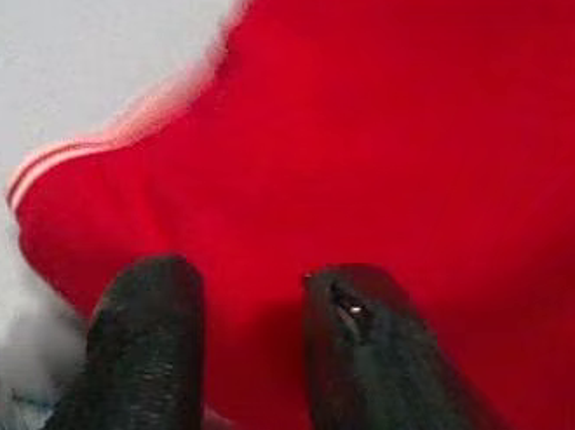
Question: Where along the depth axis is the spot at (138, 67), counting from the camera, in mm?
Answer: 225 mm.

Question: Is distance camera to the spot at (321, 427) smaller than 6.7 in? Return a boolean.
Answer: True

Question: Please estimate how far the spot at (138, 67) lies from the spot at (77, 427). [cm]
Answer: 17.9 cm.

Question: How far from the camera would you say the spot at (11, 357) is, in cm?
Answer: 19.0 cm.

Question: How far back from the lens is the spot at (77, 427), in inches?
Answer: 2.4 in.

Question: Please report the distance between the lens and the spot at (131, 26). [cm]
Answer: 23.4 cm.

